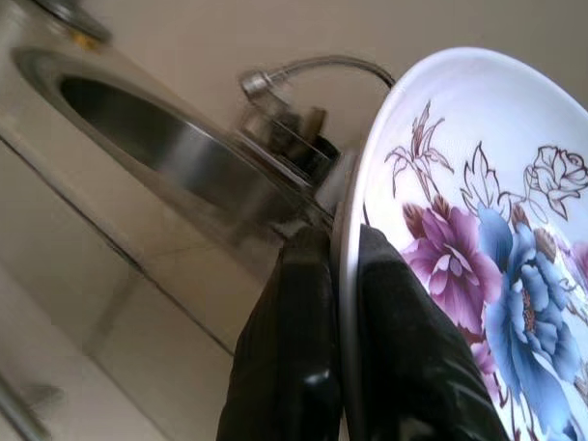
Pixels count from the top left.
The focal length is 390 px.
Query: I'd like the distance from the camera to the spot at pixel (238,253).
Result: 32.7 centimetres, roughly.
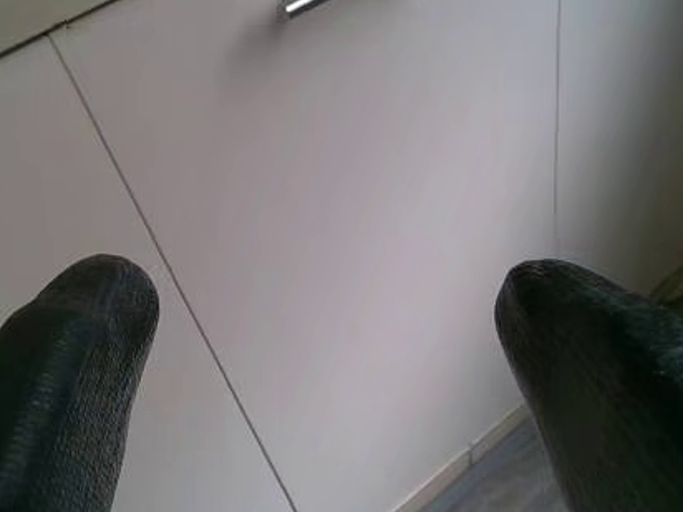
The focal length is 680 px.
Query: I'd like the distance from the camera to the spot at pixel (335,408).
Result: 66.4 centimetres, roughly.
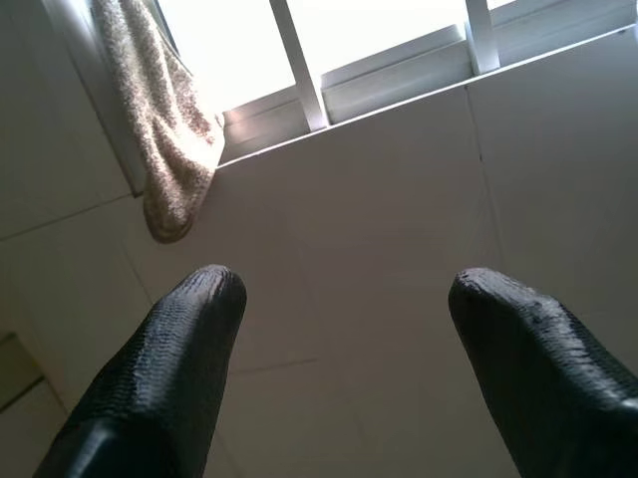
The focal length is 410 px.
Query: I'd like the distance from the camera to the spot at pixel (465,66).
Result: 39.9 centimetres, roughly.
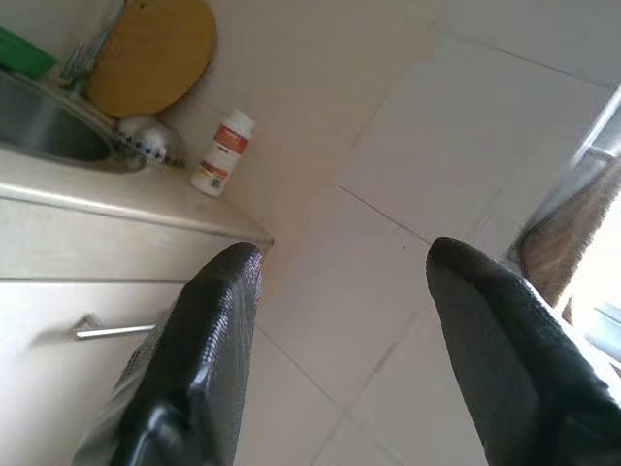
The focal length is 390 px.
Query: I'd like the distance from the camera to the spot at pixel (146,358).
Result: 5.9 centimetres, roughly.
